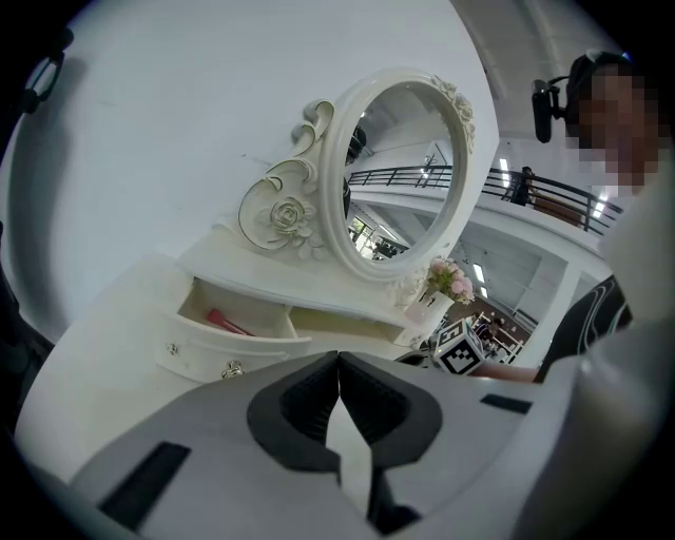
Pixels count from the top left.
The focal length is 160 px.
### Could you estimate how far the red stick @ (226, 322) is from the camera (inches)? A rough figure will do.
8in

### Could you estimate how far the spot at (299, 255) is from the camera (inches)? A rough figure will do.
13in

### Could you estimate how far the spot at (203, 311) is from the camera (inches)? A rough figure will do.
8in

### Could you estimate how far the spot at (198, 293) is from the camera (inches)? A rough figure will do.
7in

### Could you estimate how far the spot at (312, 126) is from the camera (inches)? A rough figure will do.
9in

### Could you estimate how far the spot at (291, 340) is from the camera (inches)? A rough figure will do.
7in

